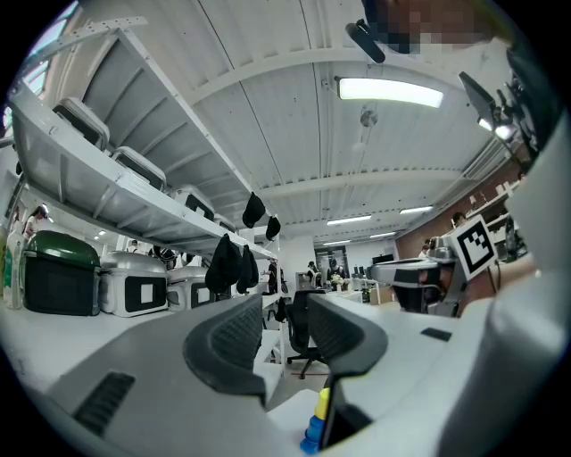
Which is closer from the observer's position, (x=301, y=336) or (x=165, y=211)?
(x=165, y=211)

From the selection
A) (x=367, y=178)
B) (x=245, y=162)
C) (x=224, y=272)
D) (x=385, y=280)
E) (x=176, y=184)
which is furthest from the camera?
(x=367, y=178)

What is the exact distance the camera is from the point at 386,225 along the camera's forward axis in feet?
16.363

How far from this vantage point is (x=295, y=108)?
49.37 inches

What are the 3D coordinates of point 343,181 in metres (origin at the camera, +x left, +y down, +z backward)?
(-1.112, -0.883, -2.349)

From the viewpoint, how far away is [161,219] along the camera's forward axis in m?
0.432

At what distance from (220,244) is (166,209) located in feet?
0.926

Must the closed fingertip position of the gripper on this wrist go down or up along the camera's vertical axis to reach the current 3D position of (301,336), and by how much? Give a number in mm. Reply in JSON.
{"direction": "down", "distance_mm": 1095}

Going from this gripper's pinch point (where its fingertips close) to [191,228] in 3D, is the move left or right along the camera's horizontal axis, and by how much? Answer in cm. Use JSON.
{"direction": "left", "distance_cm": 46.1}

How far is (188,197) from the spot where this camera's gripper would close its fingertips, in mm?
735

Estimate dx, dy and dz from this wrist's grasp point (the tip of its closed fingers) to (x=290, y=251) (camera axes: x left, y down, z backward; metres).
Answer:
(-0.198, 0.816, -4.926)

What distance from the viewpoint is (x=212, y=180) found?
871 mm

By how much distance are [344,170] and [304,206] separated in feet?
4.618

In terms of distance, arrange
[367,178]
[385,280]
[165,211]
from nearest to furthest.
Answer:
[385,280], [165,211], [367,178]

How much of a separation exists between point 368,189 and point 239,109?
293.6cm

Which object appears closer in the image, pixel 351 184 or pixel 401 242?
pixel 351 184

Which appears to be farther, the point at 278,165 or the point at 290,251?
the point at 290,251

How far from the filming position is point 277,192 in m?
2.574

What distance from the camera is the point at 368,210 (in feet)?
12.344

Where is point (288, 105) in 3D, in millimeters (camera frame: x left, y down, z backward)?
(-42, -1400, -1223)

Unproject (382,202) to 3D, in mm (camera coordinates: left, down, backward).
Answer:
(-2780, -749, -3330)

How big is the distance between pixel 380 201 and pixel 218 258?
13.534 ft

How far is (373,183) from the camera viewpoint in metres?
2.320

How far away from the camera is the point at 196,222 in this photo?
46.1cm

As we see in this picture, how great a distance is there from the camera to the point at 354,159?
2.001 meters

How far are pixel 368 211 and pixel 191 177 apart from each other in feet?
14.871

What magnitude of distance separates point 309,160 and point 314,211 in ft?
6.065
